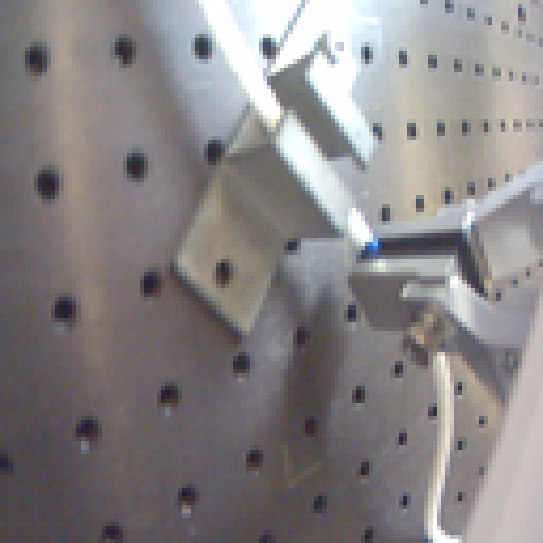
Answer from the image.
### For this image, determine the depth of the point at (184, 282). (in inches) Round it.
It's roughly 5 in from the lens.

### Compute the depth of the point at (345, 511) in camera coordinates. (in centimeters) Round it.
17 cm or so.

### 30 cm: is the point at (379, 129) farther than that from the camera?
no

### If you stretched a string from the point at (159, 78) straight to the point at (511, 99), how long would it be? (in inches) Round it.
9 in or so.

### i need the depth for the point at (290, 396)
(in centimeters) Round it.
Approximately 15 cm.

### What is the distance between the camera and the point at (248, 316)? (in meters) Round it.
Its depth is about 0.13 m.

